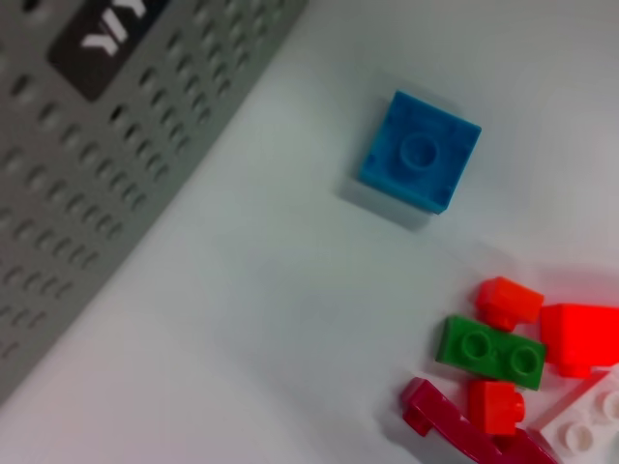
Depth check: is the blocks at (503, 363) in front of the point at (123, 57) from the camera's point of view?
No.

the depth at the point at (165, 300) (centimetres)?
19.8

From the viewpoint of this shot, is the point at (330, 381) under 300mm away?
Yes.

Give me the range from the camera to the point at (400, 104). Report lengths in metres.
0.202

